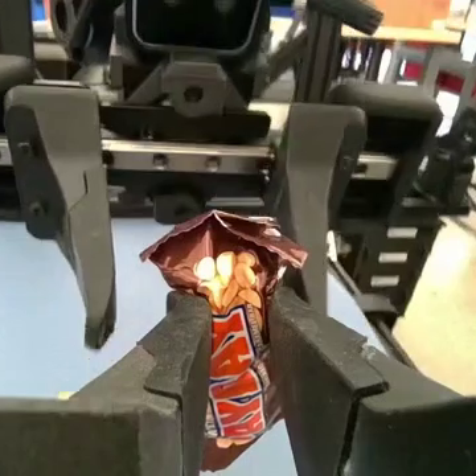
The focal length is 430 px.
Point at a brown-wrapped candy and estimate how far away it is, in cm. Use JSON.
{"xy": [224, 257], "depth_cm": 10.3}
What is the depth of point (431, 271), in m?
2.070
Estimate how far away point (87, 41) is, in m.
0.248
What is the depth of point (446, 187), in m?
0.619
